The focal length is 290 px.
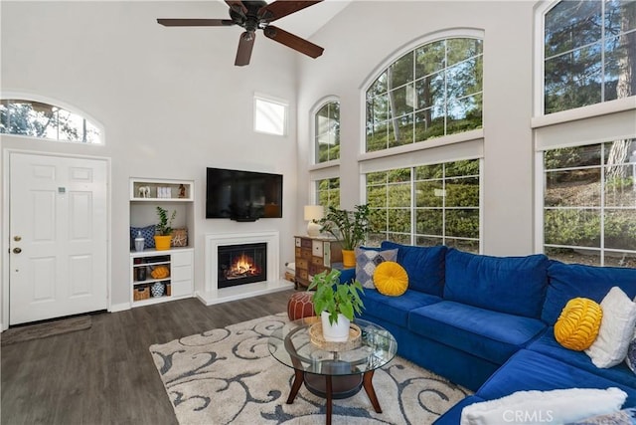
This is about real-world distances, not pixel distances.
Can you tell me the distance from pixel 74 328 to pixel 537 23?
19.6 ft

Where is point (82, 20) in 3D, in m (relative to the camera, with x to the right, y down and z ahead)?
(-3.16, -2.58, 3.91)

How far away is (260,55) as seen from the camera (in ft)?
18.0

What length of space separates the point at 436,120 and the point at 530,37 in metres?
1.17

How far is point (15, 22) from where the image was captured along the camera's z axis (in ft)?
11.5

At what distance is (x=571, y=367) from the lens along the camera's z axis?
172cm

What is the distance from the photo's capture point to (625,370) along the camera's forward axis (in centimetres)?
166

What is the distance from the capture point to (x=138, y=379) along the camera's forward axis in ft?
7.98

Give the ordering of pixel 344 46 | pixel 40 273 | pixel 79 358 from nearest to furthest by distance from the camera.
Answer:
pixel 79 358 → pixel 40 273 → pixel 344 46

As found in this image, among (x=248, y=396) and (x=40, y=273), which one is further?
(x=40, y=273)

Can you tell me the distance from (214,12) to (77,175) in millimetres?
3444

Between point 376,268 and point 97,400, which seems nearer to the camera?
point 97,400

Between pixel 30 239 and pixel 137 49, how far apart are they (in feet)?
9.69

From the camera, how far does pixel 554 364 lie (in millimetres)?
1736

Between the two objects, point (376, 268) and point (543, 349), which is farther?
point (376, 268)

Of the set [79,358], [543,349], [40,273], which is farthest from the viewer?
[40,273]

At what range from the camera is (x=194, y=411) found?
2027 mm

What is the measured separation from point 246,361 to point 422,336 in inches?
63.1

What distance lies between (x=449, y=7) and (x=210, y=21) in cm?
272

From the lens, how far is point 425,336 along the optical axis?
249cm

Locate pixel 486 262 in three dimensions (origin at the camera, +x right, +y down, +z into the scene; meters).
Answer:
(1.57, 0.46, 2.72)

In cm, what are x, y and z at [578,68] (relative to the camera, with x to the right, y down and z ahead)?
(237, -131, 264)

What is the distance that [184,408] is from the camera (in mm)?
2061
